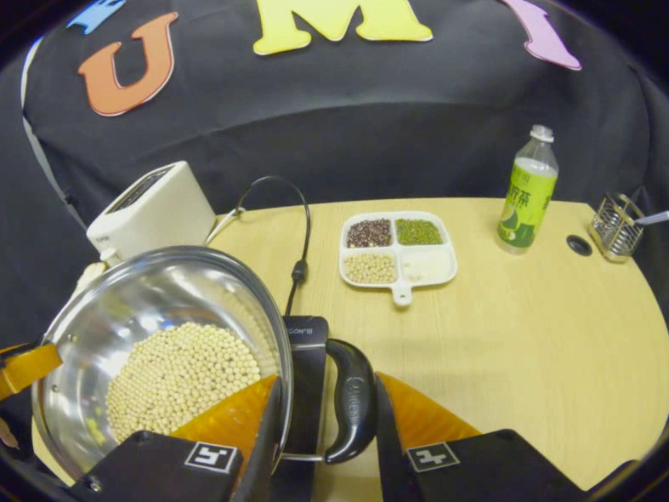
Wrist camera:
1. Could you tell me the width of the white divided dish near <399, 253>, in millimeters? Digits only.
164
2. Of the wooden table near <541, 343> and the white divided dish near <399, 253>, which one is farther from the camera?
white divided dish
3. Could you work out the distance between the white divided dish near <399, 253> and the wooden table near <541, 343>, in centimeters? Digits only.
23.4
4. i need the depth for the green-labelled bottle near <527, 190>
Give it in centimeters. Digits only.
26.1
